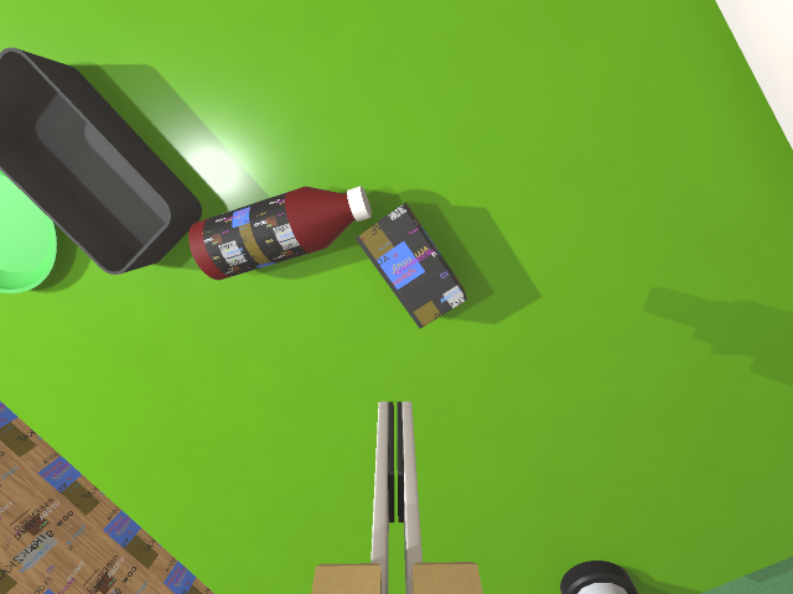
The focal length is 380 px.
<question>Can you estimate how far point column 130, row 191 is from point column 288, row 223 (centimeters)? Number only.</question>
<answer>19.6</answer>
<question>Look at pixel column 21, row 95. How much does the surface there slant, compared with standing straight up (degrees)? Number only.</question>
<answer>0</answer>
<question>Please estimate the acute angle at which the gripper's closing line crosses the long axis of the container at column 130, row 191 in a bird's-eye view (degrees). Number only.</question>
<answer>50</answer>
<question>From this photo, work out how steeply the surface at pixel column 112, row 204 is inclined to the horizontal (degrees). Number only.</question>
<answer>0</answer>
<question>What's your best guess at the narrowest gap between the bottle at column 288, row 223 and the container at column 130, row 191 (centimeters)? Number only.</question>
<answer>1.4</answer>
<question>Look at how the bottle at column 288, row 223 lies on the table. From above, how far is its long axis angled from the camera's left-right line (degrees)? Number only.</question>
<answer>17</answer>
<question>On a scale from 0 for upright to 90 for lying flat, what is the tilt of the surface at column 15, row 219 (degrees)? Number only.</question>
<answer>90</answer>
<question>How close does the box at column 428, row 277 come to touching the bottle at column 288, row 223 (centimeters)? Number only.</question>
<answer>0.7</answer>
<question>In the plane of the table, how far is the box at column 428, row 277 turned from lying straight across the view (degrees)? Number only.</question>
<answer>55</answer>
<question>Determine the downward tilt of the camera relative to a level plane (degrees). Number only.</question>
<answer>73</answer>
